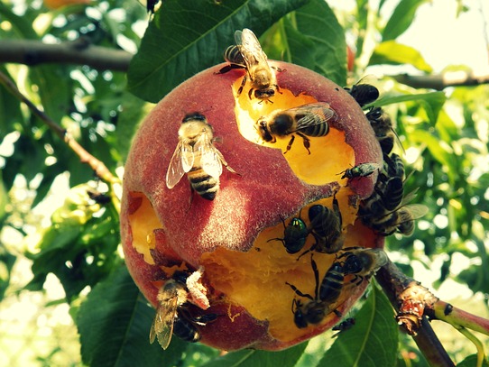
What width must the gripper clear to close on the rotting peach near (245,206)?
49 mm
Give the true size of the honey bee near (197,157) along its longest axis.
13 mm
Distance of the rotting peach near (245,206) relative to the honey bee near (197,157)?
11 mm
